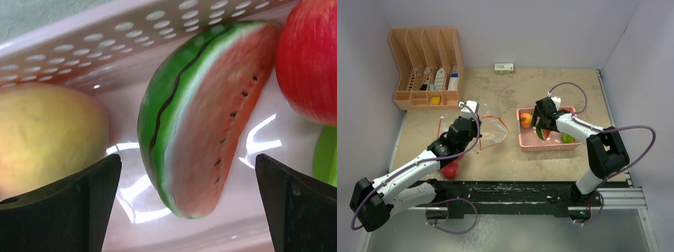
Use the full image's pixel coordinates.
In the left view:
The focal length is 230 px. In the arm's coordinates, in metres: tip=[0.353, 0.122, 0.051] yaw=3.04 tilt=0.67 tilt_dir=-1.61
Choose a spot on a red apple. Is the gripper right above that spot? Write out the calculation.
Red apple: pixel (325, 62)
Going straight down, the gripper lands at: (187, 159)
Gap right in the picture ≈ 0.064 m
Gap up in the picture ≈ 0.058 m
Picture right, in the arm's axes = (cos(yaw), sin(yaw)) = (cos(3.04), sin(3.04)) = (-0.995, 0.101)
Picture up, in the arm's axes = (-sin(yaw), cos(yaw)) = (-0.101, -0.995)
Move = gap right × picture right + gap up × picture up = 0.064 × (-0.995, 0.101) + 0.058 × (-0.101, -0.995) = (-0.070, -0.051) m
Goal = tip + move = (0.353, 0.122) + (-0.070, -0.051) = (0.283, 0.071) m
Length of the move = √((-0.070)² + (-0.051)²) = 0.087 m
Lined up (within 0.02 m)? 0.087 ≥ 0.02, so no
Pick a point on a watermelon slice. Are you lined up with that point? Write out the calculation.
Watermelon slice: pixel (197, 120)
Going straight down, the gripper lands at: (187, 159)
Gap right in the picture ≈ 0.007 m
Gap up in the picture ≈ 0.029 m
Picture right, in the arm's axes = (cos(yaw), sin(yaw)) = (cos(3.04), sin(3.04)) = (-0.995, 0.101)
Picture up, in the arm's axes = (-sin(yaw), cos(yaw)) = (-0.101, -0.995)
Move = gap right × picture right + gap up × picture up = 0.007 × (-0.995, 0.101) + 0.029 × (-0.101, -0.995) = (-0.010, -0.028) m
Goal = tip + move = (0.353, 0.122) + (-0.010, -0.028) = (0.343, 0.094) m
Length of the move = √((-0.010)² + (-0.028)²) = 0.030 m
Lined up (within 0.02 m)? 0.030 ≥ 0.02, so no
